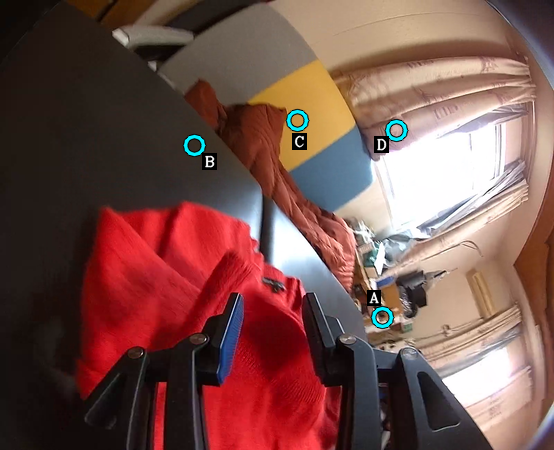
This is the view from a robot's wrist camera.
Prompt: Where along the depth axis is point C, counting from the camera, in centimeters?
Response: 81.3cm

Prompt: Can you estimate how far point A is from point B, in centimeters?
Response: 227.1cm

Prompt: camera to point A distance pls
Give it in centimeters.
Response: 191.2cm

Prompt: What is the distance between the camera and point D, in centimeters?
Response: 81.6cm

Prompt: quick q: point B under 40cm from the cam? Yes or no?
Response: yes

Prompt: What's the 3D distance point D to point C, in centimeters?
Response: 50.8cm

